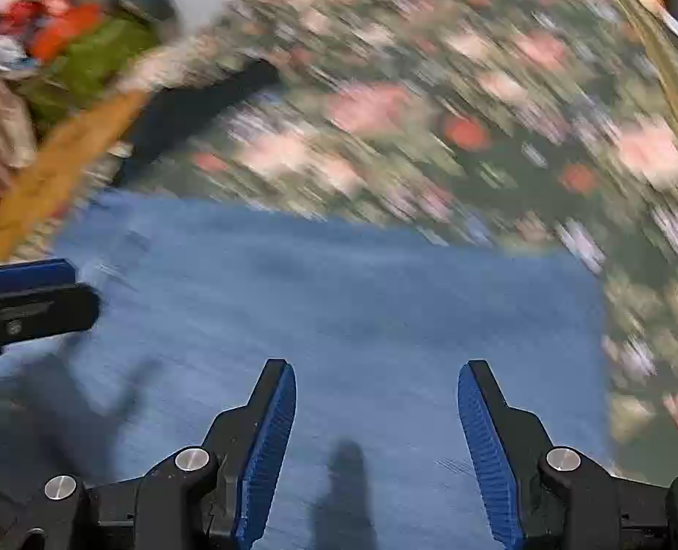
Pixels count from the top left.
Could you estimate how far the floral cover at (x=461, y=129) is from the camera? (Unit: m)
Roughly 0.304 meters
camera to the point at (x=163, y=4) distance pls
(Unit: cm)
Roughly 145.0 centimeters
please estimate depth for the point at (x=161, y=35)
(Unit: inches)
Roughly 64.2 inches
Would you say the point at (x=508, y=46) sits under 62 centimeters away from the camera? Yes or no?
Yes
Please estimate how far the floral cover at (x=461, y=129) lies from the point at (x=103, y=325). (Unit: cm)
Roughly 26.7 centimeters
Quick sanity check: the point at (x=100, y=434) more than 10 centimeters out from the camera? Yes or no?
Yes
